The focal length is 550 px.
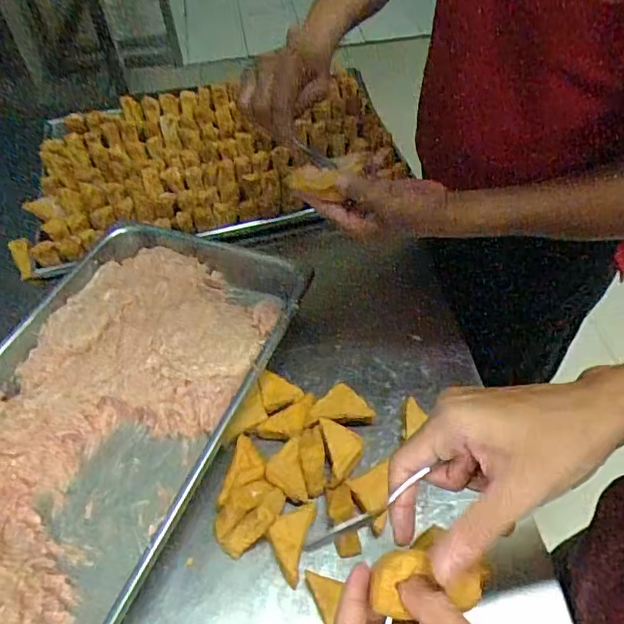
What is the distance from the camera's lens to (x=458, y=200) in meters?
0.599

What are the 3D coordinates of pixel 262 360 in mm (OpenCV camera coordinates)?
(-61, 59, 667)

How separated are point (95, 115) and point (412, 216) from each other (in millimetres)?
771

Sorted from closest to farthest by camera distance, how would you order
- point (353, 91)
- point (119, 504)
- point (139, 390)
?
point (119, 504), point (139, 390), point (353, 91)

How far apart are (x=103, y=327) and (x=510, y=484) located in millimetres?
591

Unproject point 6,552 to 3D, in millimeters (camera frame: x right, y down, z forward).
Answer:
(-308, 243, 553)

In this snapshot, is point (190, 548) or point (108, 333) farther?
point (108, 333)

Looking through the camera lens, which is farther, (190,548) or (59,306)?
(59,306)

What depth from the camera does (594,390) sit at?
330 mm

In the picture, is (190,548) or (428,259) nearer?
(190,548)

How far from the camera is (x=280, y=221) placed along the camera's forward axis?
90.7 centimetres

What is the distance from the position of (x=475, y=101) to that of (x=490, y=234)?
0.210 metres

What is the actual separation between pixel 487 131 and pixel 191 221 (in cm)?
46.4

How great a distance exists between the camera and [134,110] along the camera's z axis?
1104 millimetres

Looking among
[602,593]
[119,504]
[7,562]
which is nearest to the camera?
[602,593]

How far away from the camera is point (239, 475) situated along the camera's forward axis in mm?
611

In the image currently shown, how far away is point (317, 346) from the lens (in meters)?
0.741

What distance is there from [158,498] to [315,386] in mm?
236

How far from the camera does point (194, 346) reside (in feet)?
2.298

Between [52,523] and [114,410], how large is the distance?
0.140 meters

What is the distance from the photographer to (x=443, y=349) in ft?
2.461

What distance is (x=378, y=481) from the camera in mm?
595

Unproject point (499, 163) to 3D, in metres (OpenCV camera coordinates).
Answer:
(0.262, -0.207, 0.762)
